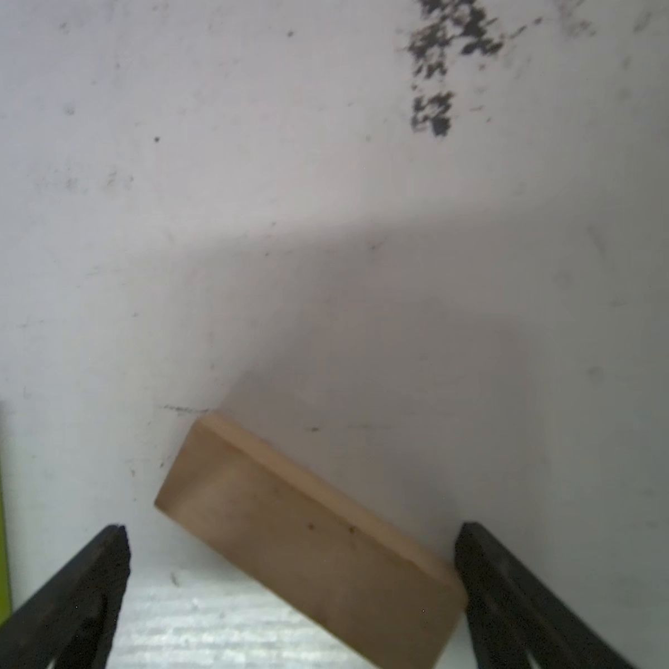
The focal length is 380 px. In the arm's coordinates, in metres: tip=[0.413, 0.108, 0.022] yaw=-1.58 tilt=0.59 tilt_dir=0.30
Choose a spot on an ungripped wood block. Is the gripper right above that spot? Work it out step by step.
Ungripped wood block: pixel (310, 545)
Spot straight below the gripper: (293, 545)
Offset right in the image ≈ 0.005 m
Offset up in the image ≈ 0.002 m
Image right, in the arm's axes = (cos(yaw), sin(yaw)) = (cos(-1.58), sin(-1.58)) = (-0.009, -1.000)
Image up, in the arm's axes = (-sin(yaw), cos(yaw)) = (1.000, -0.009)
Move = offset right × image right + offset up × image up = 0.005 × (-0.009, -1.000) + 0.002 × (1.000, -0.009) = (0.002, -0.005) m
Goal = tip + move = (0.413, 0.108) + (0.002, -0.005) = (0.415, 0.103) m
Length of the move = √(0.002² + (-0.005)²) = 0.005 m
Lined up (within 0.02 m)? 0.005 < 0.02, so yes
